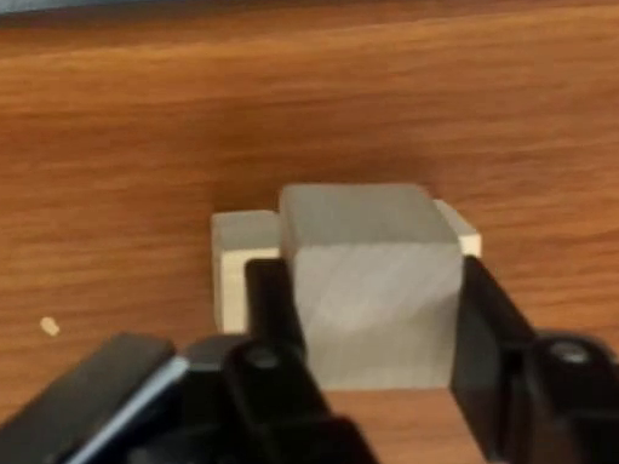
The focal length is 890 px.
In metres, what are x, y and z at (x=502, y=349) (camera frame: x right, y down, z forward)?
(0.029, 0.018, 0.139)

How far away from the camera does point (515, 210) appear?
0.242 meters

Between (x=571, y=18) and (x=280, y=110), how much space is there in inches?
3.00

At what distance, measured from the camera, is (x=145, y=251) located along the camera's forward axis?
9.00 inches

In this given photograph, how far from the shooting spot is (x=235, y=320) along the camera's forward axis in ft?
0.662

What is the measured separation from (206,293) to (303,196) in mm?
64

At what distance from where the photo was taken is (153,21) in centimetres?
21.5

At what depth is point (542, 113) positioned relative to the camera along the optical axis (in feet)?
0.772

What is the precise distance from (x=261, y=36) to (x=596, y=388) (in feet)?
0.413

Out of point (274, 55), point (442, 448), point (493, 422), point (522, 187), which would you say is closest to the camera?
point (493, 422)

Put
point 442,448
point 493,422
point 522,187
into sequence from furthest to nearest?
point 442,448 → point 522,187 → point 493,422

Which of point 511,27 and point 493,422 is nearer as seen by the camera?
point 493,422

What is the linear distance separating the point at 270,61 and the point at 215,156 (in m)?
0.028

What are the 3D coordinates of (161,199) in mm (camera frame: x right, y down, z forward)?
(-38, -8, 225)

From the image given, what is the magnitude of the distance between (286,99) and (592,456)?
0.453 ft

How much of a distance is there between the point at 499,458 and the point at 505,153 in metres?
0.110

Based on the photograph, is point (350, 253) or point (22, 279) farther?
point (22, 279)

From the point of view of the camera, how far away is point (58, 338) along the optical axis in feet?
0.761

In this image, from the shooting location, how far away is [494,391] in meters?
0.142

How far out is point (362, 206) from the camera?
0.176 m

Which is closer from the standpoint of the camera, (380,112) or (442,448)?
(380,112)

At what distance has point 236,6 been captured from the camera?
220mm

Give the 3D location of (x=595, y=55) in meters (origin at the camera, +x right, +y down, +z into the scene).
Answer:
(0.072, -0.045, 0.233)
